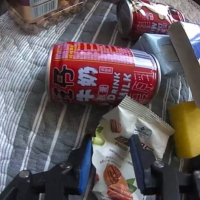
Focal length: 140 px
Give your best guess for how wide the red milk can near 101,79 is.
I'd put it at 5 centimetres.
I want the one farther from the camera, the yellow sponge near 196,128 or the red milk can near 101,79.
Looks like the yellow sponge.
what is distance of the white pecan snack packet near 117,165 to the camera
Around 10 centimetres.
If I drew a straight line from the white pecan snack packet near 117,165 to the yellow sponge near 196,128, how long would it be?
Best guess: 9 centimetres.
